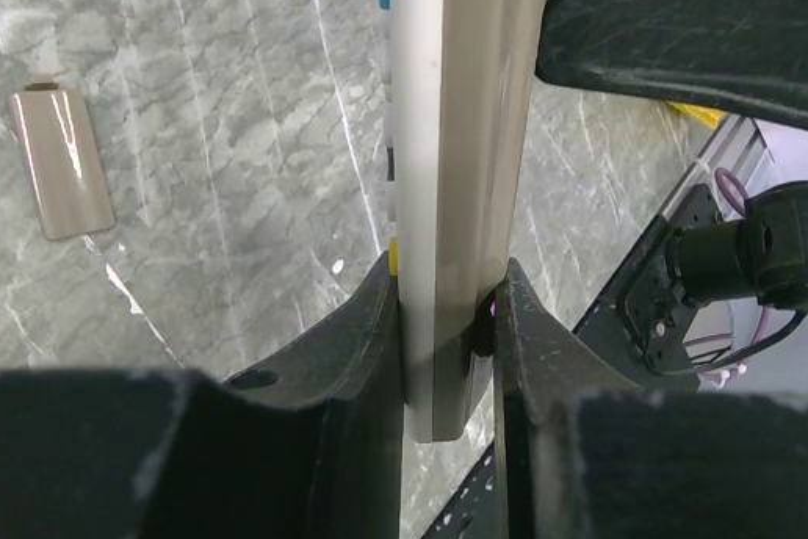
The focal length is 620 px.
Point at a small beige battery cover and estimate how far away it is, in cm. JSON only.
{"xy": [49, 113], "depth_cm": 22.8}
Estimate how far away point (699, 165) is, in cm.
60.0
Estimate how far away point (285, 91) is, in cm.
30.8
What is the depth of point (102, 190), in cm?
23.7
